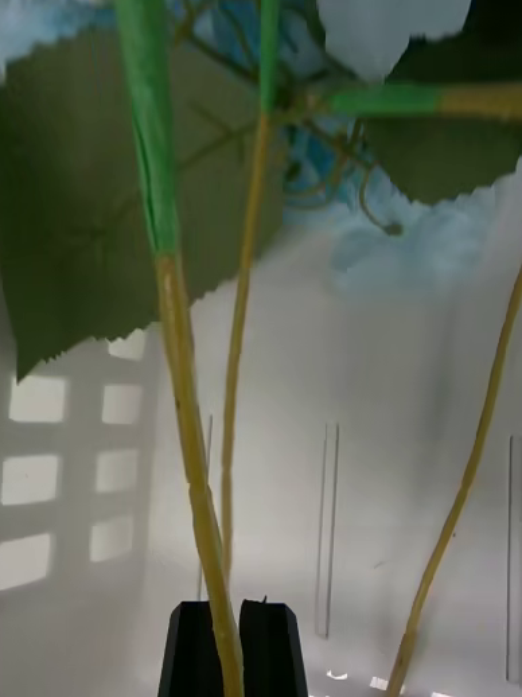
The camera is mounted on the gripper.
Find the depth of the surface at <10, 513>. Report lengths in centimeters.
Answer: approximately 16.0cm
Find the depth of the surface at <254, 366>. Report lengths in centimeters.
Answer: approximately 20.3cm
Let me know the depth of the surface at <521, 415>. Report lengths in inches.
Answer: approximately 6.7in
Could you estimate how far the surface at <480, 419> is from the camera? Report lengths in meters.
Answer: approximately 0.173m
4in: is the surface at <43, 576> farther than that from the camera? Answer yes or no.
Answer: yes
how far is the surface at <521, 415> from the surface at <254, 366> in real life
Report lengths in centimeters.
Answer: approximately 9.2cm
